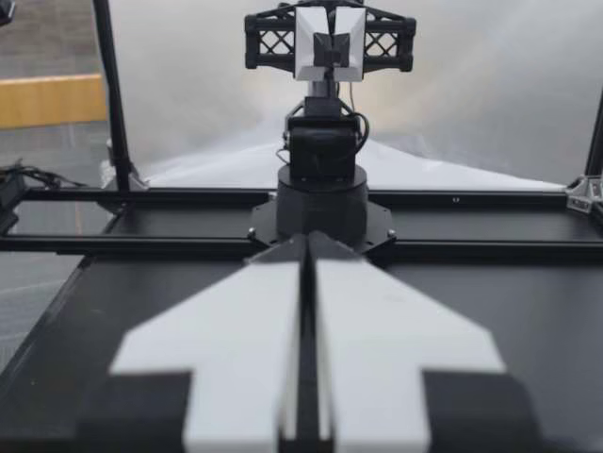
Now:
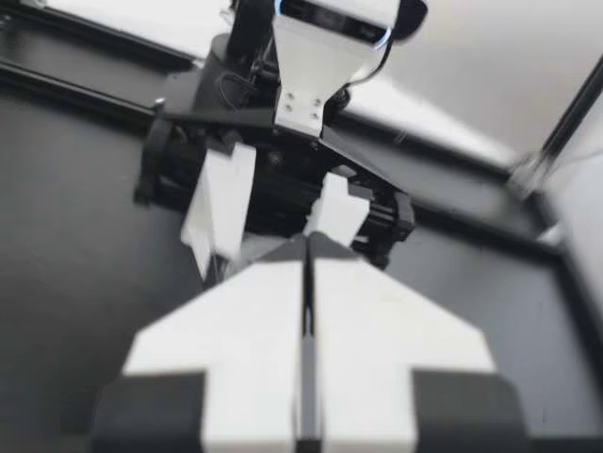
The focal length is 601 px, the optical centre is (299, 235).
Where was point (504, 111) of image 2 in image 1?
[543, 147]
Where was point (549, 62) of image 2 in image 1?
[565, 96]
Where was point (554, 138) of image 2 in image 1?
[593, 154]
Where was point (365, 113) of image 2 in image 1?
[421, 188]
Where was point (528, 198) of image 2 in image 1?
[591, 210]
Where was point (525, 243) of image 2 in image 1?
[592, 247]
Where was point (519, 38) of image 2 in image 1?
[531, 86]
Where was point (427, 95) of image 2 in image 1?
[474, 156]
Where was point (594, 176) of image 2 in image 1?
out of view
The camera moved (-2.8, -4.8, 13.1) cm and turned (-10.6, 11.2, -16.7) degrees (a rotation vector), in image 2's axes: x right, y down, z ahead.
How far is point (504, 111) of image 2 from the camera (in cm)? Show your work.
Match in image 1: (543, 147)
Lens distortion: small
Without the rotation = (543, 147) rotated by (10.6, -11.2, 16.7) degrees = (452, 96)
Shift in x = 452 - 504 = -52 px
Pixels from centre = 452 - 299 = 153 px
Depth = (focal length · move right - pixels from centre · move ahead) / shift = (601 · (-2.8) - 153 · 13.1) / (-52) = (-1682.8 - 2004.3) / (-52) = -3687.1 / (-52) = 70.9 cm
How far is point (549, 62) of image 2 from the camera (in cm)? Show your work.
Match in image 1: (565, 96)
Lens distortion: small
Without the rotation = (565, 96) rotated by (10.6, -11.2, 16.7) degrees = (488, 54)
Shift in x = 488 - 549 = -61 px
Pixels from centre = 488 - 299 = 189 px
Depth = (focal length · move right - pixels from centre · move ahead) / shift = (601 · (-2.8) - 189 · 13.1) / (-61) = (-1682.8 - 2475.9) / (-61) = -4158.7 / (-61) = 68.2 cm
